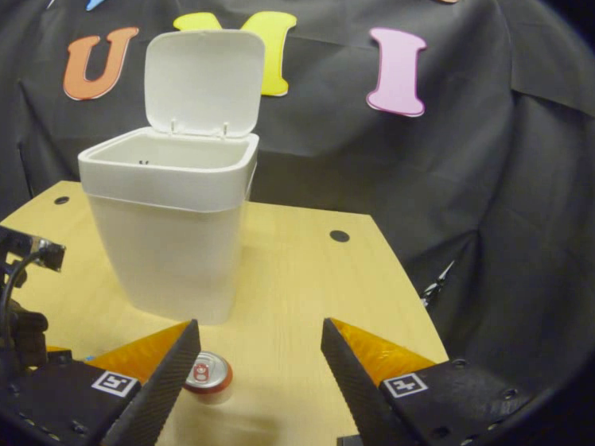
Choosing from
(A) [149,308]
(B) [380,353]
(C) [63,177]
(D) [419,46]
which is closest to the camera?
(B) [380,353]

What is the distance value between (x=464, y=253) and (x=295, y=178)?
72.2cm

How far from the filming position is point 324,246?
627mm

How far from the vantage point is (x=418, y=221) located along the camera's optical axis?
30.97 inches

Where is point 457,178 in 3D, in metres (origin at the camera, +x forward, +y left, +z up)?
(0.694, -0.529, 0.154)

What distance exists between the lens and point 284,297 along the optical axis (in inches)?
18.09

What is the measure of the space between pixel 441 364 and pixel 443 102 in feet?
2.52

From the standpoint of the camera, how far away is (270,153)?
26.35 inches

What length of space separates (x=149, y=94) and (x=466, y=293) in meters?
1.17

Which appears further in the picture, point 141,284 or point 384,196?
point 384,196

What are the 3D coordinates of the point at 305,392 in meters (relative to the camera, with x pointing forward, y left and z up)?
(0.293, -0.022, -0.281)

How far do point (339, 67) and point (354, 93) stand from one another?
93mm

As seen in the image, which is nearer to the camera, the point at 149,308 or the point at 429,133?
the point at 149,308

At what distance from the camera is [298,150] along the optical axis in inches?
26.33

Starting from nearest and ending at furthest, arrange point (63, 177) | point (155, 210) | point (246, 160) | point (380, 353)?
point (380, 353) < point (155, 210) < point (246, 160) < point (63, 177)

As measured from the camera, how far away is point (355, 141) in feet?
2.15

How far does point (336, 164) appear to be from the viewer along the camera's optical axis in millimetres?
698

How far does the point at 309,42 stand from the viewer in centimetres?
51.5

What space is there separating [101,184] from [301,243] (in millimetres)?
479

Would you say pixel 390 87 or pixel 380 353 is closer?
pixel 380 353

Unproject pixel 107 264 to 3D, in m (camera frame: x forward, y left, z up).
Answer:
(0.413, 0.390, -0.105)

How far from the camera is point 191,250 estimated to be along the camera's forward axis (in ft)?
0.88
